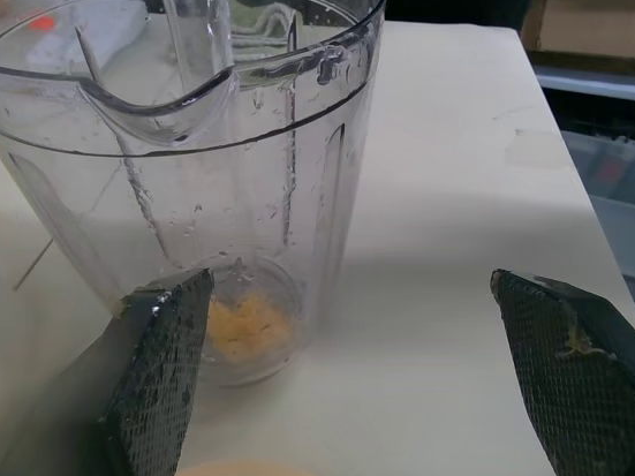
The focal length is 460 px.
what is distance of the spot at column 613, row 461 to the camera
Estimated at 6.2 centimetres.

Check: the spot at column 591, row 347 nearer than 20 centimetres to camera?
yes

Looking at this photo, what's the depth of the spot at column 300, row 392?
The depth is 22.5 centimetres.

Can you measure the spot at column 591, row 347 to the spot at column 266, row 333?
Around 15.1 centimetres.

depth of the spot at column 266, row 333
Roughly 20.1 centimetres from the viewpoint.

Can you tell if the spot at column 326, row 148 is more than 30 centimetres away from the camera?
no

